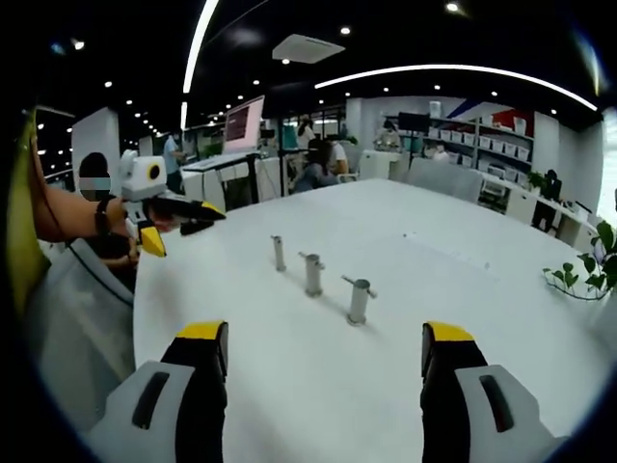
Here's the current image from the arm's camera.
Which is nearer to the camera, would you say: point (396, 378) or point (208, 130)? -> Point (396, 378).
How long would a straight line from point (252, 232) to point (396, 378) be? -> 44.2 centimeters.
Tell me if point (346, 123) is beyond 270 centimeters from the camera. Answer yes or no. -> Yes.
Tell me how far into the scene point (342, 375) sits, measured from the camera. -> 18.0 centimeters.
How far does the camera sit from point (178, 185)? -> 249.0 centimeters.
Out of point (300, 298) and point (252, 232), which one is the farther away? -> Point (252, 232).
